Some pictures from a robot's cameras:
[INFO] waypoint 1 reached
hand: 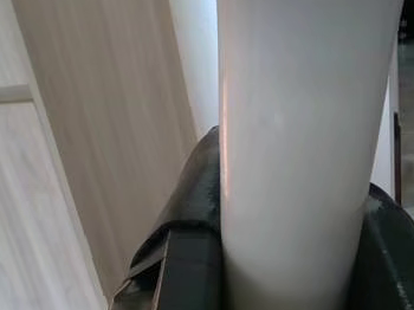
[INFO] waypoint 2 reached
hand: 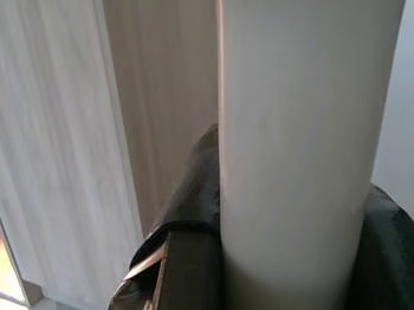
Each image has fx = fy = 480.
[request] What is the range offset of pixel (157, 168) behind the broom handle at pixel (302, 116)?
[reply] About 818 mm
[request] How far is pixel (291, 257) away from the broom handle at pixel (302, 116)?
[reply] About 19 mm
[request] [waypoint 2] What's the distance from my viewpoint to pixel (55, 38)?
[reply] About 739 mm
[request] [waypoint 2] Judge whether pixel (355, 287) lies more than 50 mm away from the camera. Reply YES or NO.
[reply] YES
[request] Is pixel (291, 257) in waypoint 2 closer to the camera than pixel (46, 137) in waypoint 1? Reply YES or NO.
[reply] YES
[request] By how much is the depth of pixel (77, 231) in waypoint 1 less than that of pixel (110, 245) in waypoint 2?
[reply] 160 mm
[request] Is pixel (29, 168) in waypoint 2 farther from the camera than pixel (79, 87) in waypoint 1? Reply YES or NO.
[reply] YES
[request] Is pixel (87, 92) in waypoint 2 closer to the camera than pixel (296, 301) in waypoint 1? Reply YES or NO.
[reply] NO
